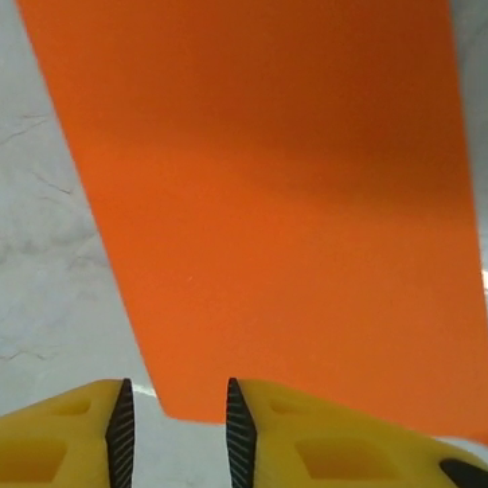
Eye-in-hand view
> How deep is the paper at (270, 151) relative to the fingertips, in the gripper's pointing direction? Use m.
Moving straight along its axis, the tool tip reaches the level of the paper at (270, 151) after 0.054m.
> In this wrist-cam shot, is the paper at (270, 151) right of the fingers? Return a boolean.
True
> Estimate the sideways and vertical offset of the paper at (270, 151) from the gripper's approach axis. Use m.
In the gripper's frame, pointing the fingers straight at the paper at (270, 151) calls for a shift of 0.023m right and 0.028m up.
